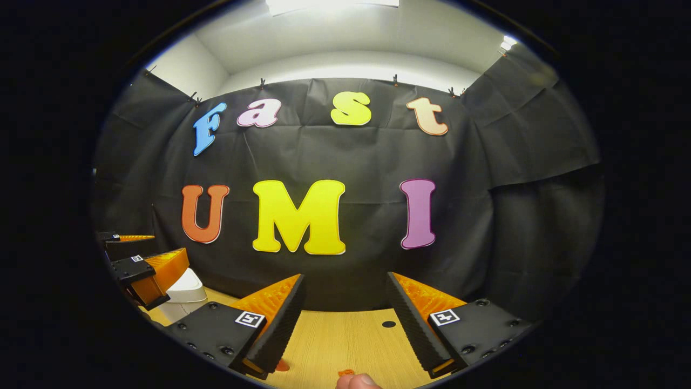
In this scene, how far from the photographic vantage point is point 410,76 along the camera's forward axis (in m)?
0.863

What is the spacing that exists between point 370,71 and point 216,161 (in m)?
1.115

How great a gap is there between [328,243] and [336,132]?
0.526m

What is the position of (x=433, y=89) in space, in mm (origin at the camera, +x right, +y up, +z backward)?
(590, 845, -830)

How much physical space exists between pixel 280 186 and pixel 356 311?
2.207ft

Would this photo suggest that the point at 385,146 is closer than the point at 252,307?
No

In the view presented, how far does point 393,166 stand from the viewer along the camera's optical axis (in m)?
0.668

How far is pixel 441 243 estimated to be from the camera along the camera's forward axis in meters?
0.607

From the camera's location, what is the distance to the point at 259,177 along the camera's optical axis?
626 mm

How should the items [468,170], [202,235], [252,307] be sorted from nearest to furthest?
[252,307], [202,235], [468,170]

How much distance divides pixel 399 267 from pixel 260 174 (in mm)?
687

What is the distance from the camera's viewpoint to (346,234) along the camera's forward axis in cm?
59.8

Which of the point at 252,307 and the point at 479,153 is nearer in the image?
the point at 252,307

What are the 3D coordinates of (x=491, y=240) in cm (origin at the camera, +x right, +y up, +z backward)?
(71.0, -22.5, -59.7)

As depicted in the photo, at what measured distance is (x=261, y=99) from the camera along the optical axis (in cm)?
69.9

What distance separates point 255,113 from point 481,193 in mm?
1208

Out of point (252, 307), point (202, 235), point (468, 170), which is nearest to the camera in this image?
point (252, 307)

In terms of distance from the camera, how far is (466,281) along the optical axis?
0.575 meters

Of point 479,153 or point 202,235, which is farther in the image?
point 479,153

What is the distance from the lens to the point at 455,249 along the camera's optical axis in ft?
1.981

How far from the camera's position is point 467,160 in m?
0.684

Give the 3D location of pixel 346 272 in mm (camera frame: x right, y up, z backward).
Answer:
(2, -301, -582)

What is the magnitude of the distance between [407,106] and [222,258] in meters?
1.232
